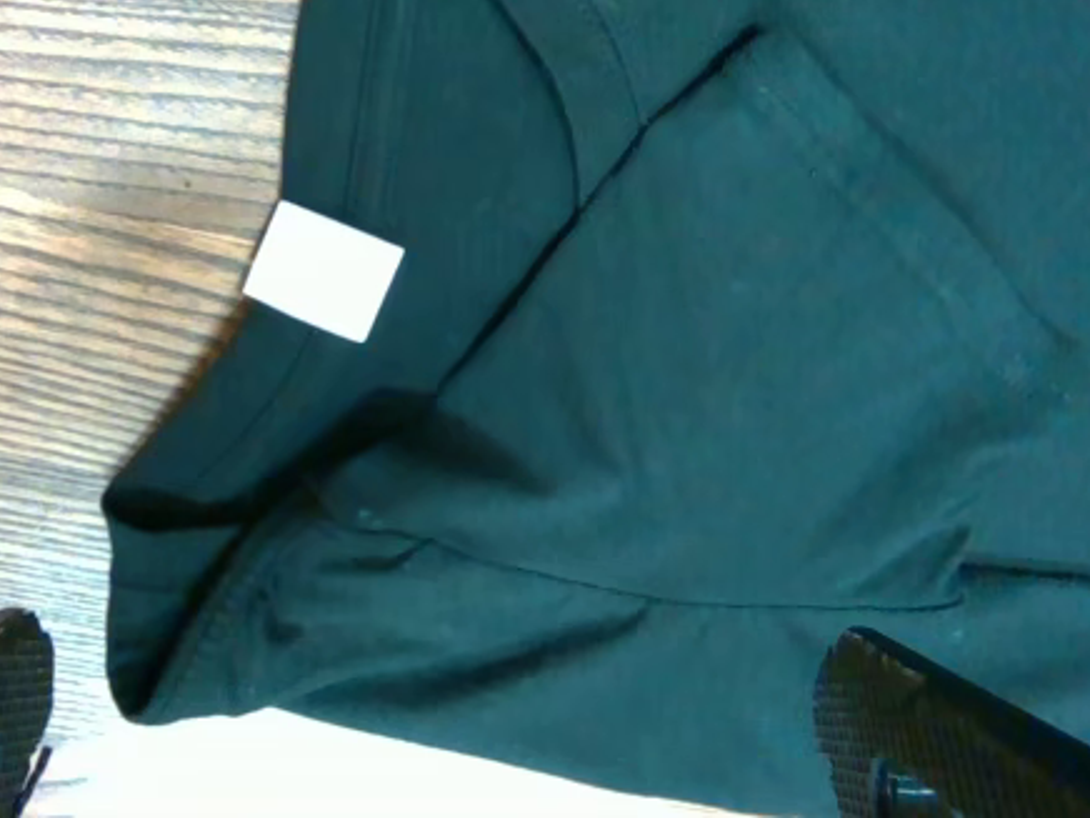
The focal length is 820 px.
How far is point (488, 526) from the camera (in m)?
0.232
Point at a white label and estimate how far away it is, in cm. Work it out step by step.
Location: (323, 266)
Endpoints: (261, 248), (384, 297)
Span in the image = √((384 - 261)² + (297 - 248)²) = 132 px
True span ≈ 3.4 cm
Distance from the camera = focal length · true span / span in the image = 820 · 3.4 / 132 = 21.1 cm
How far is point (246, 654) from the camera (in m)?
0.228
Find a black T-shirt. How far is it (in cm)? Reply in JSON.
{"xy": [783, 388], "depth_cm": 23.5}
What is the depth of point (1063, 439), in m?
0.249
